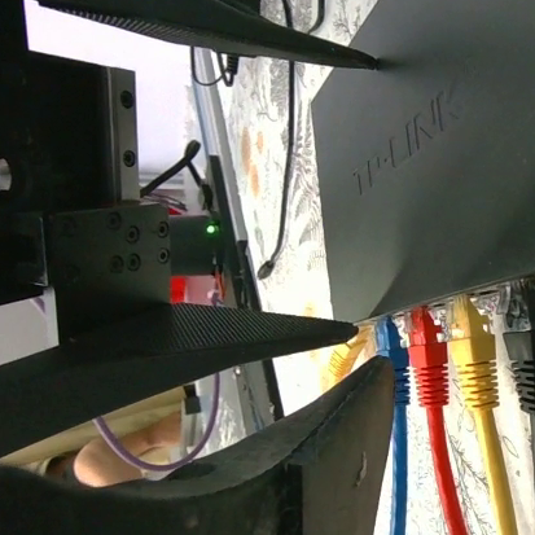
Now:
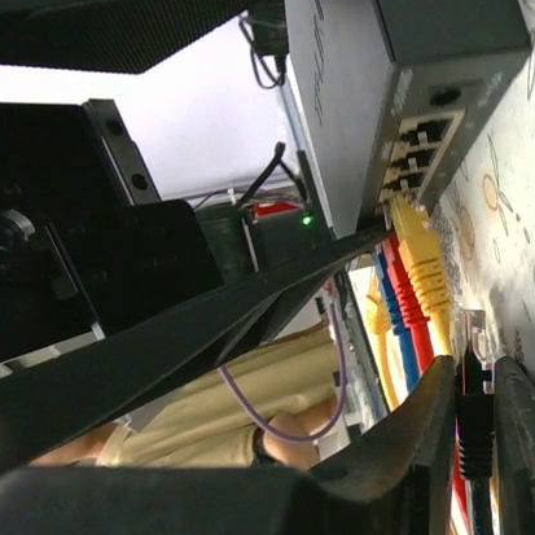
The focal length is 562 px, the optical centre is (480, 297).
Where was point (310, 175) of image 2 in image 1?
[222, 184]
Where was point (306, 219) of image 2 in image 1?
[210, 228]
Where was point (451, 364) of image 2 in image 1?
moved
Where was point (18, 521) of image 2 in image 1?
on the gripper
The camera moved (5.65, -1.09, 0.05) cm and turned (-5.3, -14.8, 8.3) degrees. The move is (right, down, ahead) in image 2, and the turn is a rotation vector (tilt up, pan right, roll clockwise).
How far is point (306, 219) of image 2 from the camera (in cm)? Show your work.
In image 1: (210, 228)
Lens distortion: small
Without the rotation = (210, 228) rotated by (5.3, 14.8, -8.3) degrees = (360, 210)
Disparity in x = 360 - 306 = 54 px
Pixels from centre = 360 - 480 = -120 px
Depth = (focal length · move right - pixels from centre · move ahead) / disparity = (562 · 5.65 - (-120) · 0.05) / 54 = (3175.3 - (-6)) / 54 = 3181.3 / 54 = 58.9 cm
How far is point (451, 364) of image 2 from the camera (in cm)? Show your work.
In image 1: it moved, so can't triangulate
Estimated depth ≈ 13.2 cm
